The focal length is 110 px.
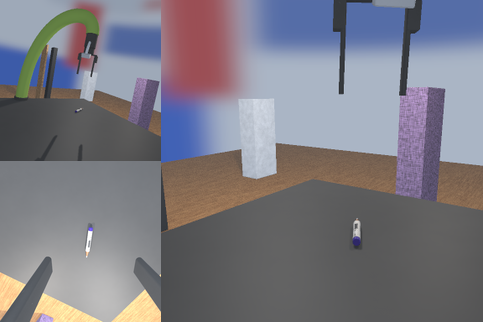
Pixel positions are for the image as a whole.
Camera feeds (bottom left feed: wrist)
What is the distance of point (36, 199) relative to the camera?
322mm

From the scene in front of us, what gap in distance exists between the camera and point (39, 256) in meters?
0.379

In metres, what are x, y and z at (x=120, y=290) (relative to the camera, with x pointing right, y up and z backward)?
(0.153, -0.187, -0.424)

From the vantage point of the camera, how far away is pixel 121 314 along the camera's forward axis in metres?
1.475

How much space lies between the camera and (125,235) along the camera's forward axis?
0.353 metres

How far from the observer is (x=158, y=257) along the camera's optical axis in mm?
378

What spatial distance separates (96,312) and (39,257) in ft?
1.050

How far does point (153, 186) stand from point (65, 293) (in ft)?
1.475

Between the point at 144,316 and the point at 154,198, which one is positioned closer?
the point at 154,198

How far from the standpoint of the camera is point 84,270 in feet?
1.300

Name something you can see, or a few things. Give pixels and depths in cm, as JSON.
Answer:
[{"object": "marker", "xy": [89, 240], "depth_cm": 34.6}]

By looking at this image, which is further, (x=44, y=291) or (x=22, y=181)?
(x=44, y=291)

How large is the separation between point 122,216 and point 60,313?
1548 mm

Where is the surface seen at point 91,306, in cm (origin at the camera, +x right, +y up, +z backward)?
(4.3, -26.1, -45.0)

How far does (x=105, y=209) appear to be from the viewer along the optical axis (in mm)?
328

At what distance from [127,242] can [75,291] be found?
0.257m

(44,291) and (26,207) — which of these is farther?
(44,291)

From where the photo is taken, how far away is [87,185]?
1.011ft
